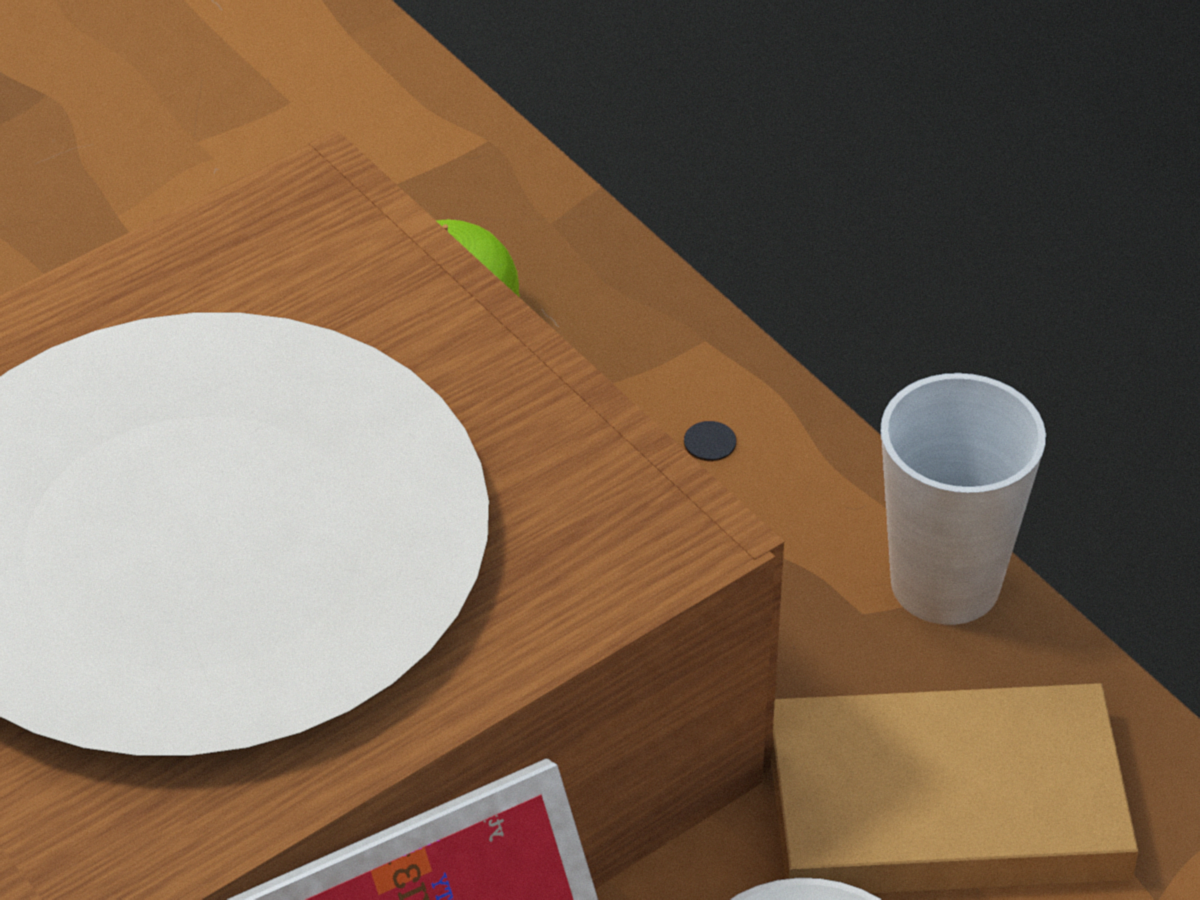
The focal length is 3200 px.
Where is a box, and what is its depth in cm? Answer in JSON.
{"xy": [951, 789], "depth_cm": 136.4}
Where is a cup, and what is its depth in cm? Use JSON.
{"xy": [949, 523], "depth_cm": 139.3}
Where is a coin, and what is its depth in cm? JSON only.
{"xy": [710, 441], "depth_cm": 153.1}
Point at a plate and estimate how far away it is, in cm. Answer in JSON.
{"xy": [223, 531], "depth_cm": 128.9}
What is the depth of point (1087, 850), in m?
1.34
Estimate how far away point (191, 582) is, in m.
1.27
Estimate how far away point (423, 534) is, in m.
1.28
